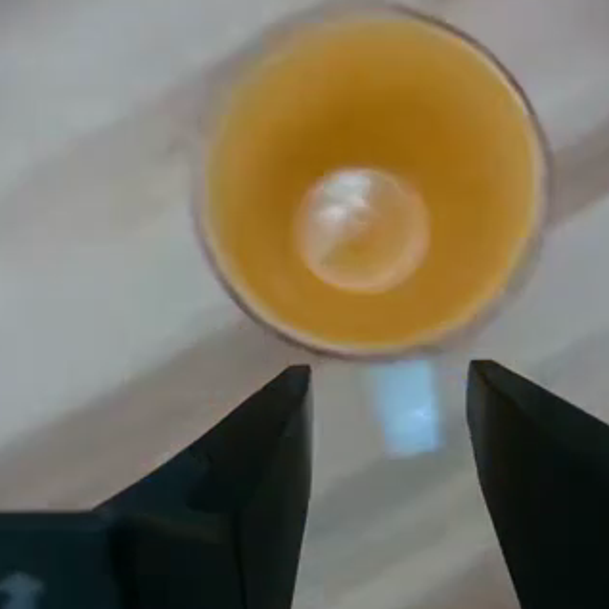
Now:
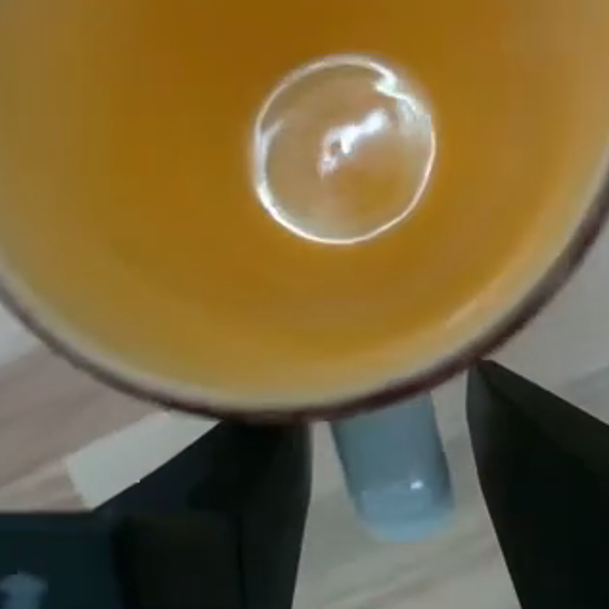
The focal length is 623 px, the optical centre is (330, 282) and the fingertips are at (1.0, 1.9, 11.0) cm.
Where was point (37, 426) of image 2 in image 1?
[157, 427]
